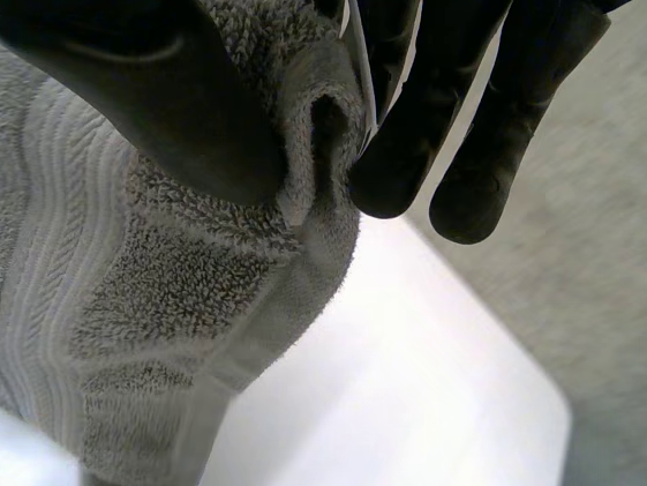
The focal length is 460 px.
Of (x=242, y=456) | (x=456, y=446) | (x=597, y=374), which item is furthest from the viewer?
(x=597, y=374)

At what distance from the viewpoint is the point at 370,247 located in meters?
0.661

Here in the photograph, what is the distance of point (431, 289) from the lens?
0.686 meters

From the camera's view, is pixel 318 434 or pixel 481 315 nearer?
pixel 318 434

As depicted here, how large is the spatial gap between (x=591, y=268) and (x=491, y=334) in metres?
0.168

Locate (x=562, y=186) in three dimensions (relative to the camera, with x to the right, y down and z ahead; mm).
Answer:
(331, -79, 630)

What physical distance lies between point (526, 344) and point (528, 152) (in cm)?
30.7

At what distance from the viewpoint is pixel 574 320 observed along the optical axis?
2.223 ft

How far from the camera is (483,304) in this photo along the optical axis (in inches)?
29.41

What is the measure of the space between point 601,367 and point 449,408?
0.313 metres

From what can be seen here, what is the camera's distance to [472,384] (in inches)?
22.71

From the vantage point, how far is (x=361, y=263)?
2.029ft

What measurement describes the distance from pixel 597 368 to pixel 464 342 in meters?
0.229

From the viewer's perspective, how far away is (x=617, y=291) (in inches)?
24.93

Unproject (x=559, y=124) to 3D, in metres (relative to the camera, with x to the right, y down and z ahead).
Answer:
(0.315, -0.158, 0.604)

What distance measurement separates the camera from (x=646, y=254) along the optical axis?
600 millimetres

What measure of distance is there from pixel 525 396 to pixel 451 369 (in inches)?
5.85

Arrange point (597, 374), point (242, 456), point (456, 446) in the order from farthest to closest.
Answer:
point (597, 374), point (456, 446), point (242, 456)

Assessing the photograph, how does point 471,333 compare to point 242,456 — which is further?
point 471,333

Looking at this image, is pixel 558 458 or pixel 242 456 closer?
pixel 242 456

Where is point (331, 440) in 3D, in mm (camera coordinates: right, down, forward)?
(7, 176, 403)

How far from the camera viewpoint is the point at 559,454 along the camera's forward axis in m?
0.604

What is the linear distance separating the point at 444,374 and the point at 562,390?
0.294 meters
